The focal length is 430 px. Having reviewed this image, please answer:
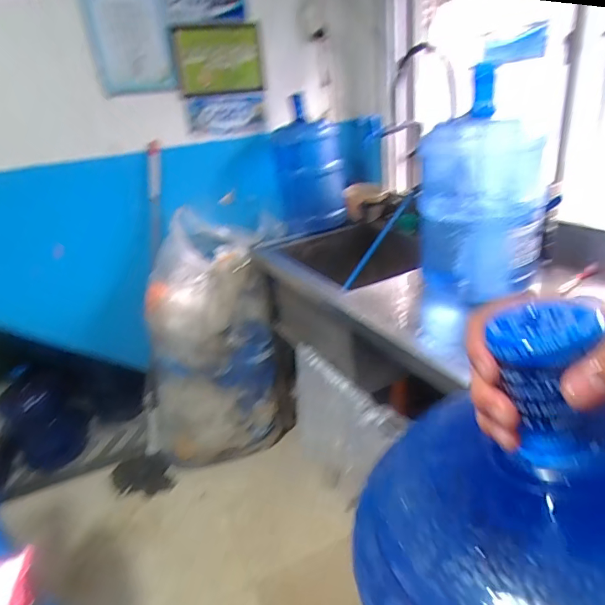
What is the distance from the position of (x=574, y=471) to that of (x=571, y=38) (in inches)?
48.50

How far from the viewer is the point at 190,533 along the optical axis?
1479 mm

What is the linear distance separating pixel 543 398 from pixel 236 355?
1466mm

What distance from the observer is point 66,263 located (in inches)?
62.00

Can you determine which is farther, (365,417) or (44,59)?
(44,59)

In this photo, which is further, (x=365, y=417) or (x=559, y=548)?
(x=365, y=417)

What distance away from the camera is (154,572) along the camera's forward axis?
137.4 cm

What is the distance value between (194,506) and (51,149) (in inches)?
60.25

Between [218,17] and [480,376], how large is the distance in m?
1.585

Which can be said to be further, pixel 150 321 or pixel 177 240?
pixel 150 321

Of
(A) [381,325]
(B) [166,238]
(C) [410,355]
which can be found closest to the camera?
(C) [410,355]

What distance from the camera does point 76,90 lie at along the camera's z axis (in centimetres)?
155.4

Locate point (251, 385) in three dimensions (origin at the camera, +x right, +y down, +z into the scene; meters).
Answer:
(-0.197, 0.323, 1.683)

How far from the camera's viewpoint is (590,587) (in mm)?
179

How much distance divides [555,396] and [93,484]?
1.864 m

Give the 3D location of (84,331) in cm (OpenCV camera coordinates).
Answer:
(-85.2, 11.4, 168.8)

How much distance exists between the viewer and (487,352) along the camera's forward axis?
9.09 inches

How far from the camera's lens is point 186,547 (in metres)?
1.444

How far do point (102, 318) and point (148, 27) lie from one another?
39.79 inches

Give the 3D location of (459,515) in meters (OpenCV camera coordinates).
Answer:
(0.083, 0.113, 0.228)

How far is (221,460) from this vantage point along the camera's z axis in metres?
1.709

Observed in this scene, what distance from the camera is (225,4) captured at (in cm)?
137.3

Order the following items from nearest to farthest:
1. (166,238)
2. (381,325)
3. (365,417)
(381,325) < (365,417) < (166,238)
